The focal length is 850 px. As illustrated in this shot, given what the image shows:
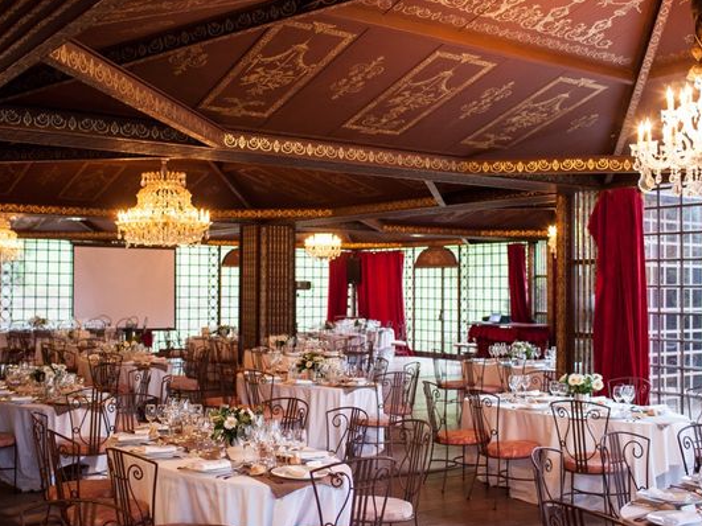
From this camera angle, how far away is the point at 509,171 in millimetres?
9628

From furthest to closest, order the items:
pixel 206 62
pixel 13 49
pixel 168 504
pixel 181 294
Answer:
pixel 181 294 > pixel 206 62 > pixel 168 504 > pixel 13 49

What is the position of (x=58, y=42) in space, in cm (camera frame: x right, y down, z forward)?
(-147, -111, 422)

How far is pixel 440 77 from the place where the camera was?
7390mm

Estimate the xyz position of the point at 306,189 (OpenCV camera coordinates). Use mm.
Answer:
(-759, -1239, 14261)

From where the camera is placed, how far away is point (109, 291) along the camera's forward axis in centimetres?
1987

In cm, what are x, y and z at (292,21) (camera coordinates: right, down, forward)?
(-42, -174, 609)

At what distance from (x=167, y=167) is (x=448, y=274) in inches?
451

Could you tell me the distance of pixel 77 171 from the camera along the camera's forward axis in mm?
12838

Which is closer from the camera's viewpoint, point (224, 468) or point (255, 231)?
point (224, 468)

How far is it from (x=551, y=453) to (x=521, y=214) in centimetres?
1122

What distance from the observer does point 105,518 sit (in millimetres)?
5139

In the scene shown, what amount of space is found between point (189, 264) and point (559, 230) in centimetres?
1374

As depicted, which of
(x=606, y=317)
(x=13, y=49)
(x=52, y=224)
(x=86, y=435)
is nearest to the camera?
(x=13, y=49)

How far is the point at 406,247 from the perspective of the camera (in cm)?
2362

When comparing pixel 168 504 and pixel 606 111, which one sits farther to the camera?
pixel 606 111

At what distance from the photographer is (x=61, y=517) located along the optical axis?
5.29 meters

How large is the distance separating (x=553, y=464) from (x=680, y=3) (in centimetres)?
393

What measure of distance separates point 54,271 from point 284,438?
16636mm

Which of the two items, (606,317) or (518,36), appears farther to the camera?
(606,317)

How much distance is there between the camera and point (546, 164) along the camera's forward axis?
31.7 ft

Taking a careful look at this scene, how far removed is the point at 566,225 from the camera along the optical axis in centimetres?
1082

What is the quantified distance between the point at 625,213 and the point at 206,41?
6.08 meters
